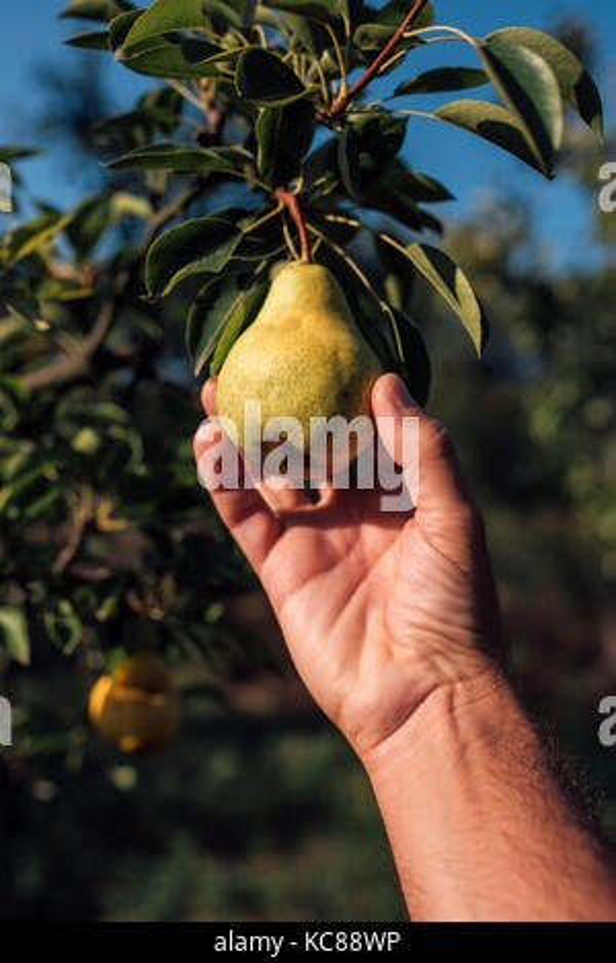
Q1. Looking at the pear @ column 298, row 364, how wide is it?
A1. 66 mm

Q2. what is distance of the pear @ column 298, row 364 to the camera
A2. 536 mm

